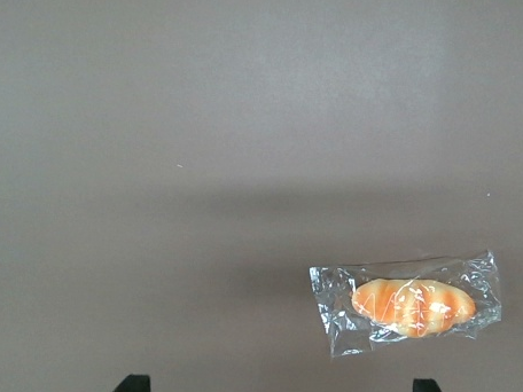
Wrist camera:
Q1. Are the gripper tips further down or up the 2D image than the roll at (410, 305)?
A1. In the 2D image, the gripper tips appear further down.

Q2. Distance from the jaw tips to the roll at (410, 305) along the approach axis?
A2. Around 29.6cm forward.

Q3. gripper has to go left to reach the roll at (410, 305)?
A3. No

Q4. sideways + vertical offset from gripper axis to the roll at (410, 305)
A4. The gripper should go 11.9cm right and 8.9cm down.

